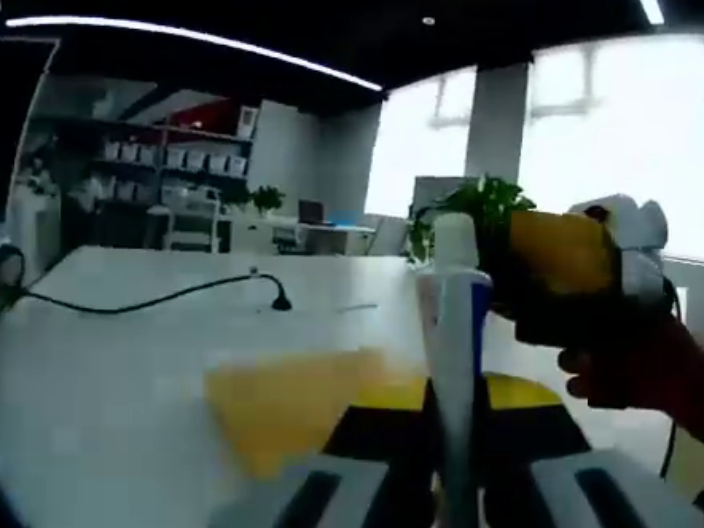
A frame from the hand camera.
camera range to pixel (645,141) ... 64.2 in.
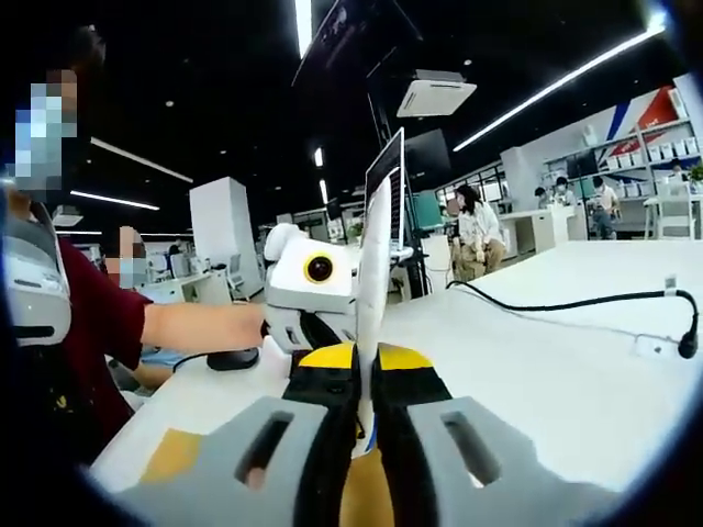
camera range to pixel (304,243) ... 7.7 in.
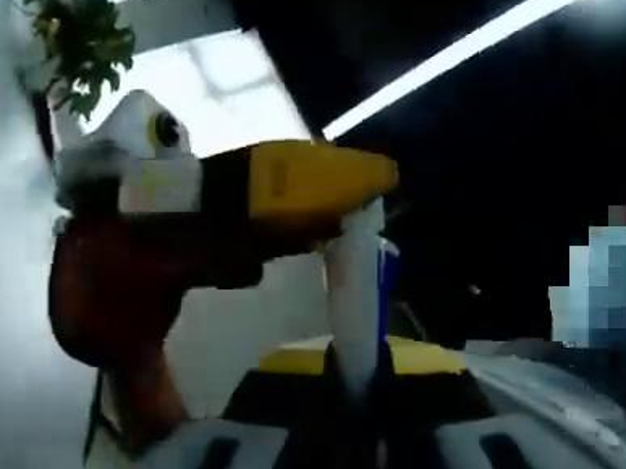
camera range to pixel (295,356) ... 4.2 in.
